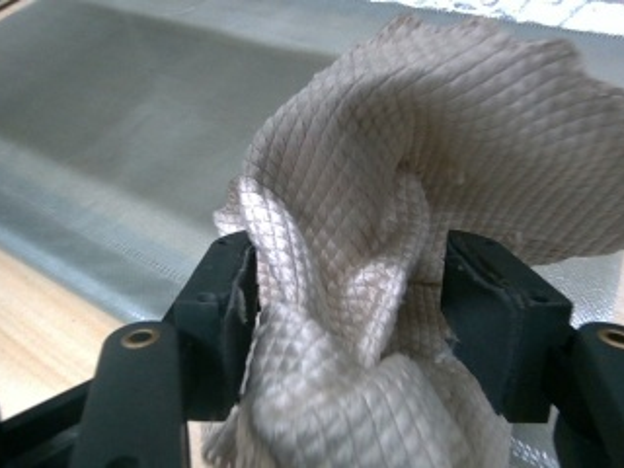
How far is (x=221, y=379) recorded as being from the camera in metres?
0.066

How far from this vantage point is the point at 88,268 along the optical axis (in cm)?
17.8

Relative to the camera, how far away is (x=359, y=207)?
0.094m

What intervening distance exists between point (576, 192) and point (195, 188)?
6.11 inches

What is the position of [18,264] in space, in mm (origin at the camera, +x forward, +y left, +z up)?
(187, 130, -13)

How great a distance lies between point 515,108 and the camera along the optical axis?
0.266ft

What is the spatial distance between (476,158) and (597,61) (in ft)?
0.626

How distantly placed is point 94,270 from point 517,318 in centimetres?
16.6

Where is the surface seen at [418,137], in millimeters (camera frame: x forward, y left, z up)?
(92, -23, 21)

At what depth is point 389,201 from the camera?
3.84 inches

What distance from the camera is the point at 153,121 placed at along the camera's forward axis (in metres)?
0.234

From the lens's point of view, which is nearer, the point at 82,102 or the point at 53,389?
the point at 53,389

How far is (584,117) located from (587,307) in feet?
0.279

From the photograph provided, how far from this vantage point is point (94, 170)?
0.215 m

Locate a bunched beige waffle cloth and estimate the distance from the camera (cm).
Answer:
(447, 125), 8.8 cm

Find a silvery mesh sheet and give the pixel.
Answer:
[96, 96]

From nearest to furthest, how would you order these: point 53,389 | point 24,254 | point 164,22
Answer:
point 53,389 → point 24,254 → point 164,22

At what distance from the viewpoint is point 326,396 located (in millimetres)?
63

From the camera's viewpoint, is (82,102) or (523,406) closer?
(523,406)
